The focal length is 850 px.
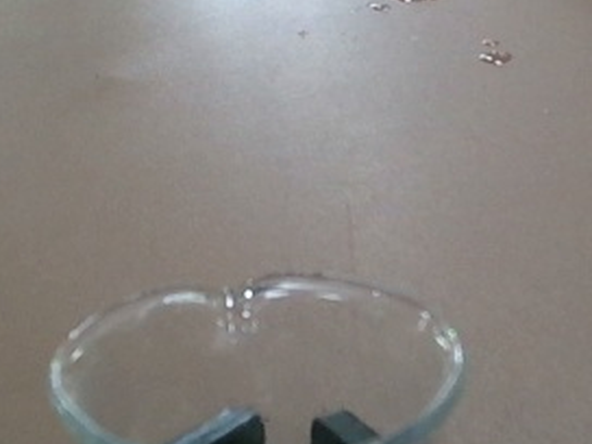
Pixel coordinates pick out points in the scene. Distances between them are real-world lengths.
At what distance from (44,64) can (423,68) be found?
0.18 meters

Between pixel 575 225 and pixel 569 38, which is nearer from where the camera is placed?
pixel 575 225

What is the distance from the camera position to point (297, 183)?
26.6 centimetres

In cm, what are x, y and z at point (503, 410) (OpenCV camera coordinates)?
(4.3, 3.9, 17.6)

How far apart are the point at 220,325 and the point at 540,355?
0.237 ft

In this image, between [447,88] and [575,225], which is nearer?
[575,225]

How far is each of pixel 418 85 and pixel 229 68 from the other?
86mm

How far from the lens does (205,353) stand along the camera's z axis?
6.39 inches

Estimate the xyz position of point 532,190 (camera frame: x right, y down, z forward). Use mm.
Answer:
(69, -9, 241)

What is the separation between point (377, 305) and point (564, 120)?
0.440ft

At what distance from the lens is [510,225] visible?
0.23 m

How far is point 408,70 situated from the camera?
0.32 m

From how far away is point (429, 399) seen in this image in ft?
0.52

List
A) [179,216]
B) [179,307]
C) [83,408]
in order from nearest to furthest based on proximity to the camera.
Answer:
[83,408]
[179,307]
[179,216]

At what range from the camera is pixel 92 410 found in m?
0.14

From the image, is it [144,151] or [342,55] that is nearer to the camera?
[144,151]

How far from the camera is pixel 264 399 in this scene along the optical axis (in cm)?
15.8

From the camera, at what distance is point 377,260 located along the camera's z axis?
0.23 meters

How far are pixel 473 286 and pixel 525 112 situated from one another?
95 millimetres

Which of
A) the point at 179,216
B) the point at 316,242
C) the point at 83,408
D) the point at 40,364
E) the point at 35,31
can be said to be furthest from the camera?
the point at 35,31

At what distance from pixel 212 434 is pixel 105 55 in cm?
28.4

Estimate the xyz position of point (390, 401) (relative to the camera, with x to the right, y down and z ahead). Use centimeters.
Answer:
(1.8, 3.2, 15.8)

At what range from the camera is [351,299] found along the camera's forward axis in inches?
6.72
